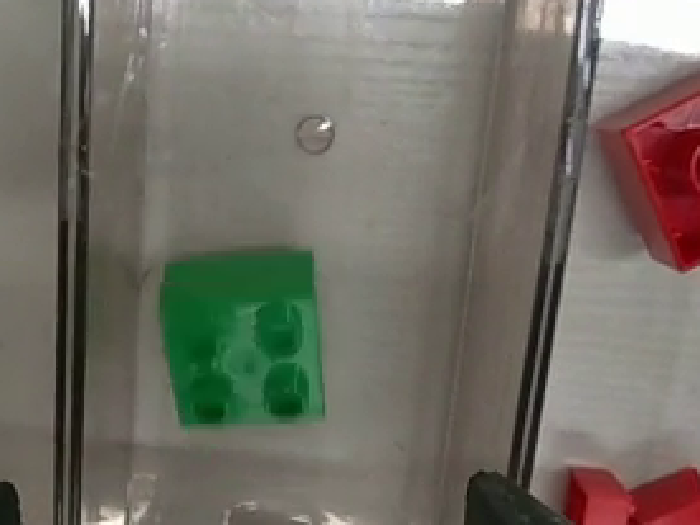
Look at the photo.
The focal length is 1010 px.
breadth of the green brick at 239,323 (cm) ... 3.1
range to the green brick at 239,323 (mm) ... 204
